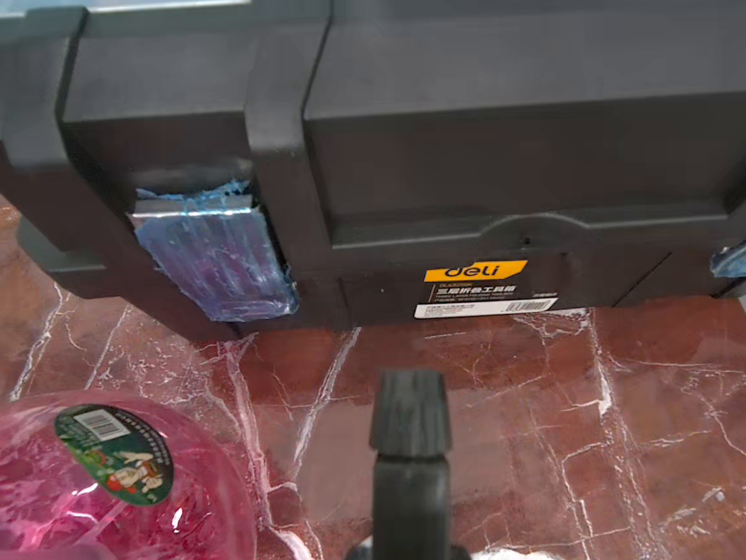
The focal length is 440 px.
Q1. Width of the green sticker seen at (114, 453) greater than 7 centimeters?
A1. No

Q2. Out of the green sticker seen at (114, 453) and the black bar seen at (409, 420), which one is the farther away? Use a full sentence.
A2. When the green sticker seen at (114, 453) and the black bar seen at (409, 420) are compared by camera distance, the farther is the green sticker.

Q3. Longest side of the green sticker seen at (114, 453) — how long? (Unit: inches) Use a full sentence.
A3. Based on the photo, the length of the green sticker seen at (114, 453) is estimated at 1.8 inches.

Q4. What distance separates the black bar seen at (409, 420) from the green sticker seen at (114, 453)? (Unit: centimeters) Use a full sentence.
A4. The black bar seen at (409, 420) and the green sticker seen at (114, 453) are 12.6 centimeters apart.

